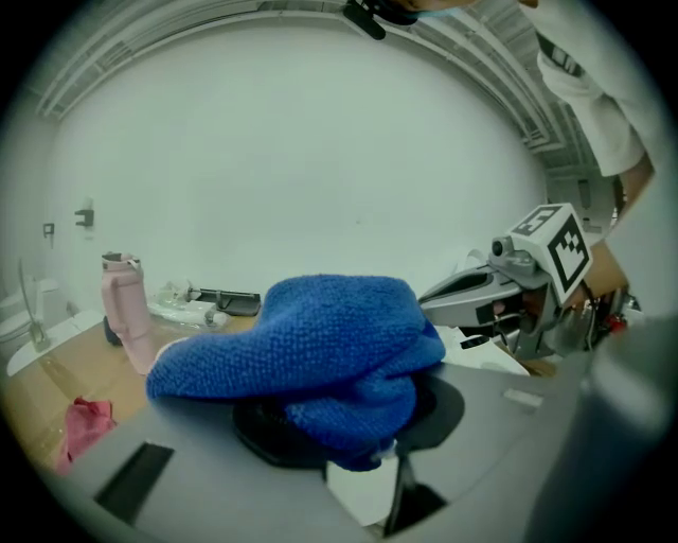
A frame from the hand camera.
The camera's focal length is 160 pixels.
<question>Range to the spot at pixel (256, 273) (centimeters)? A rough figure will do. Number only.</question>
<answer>62</answer>
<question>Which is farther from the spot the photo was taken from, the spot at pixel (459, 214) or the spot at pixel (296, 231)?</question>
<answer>spot at pixel (459, 214)</answer>
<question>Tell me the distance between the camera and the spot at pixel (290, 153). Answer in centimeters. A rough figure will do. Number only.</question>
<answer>57</answer>
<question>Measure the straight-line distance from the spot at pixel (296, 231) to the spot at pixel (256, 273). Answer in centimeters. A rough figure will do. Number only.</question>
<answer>24</answer>
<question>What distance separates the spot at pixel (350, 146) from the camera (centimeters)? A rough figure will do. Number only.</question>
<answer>62</answer>
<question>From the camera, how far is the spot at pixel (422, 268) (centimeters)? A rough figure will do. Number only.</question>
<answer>80</answer>
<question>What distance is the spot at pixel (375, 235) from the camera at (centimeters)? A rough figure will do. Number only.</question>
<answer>71</answer>
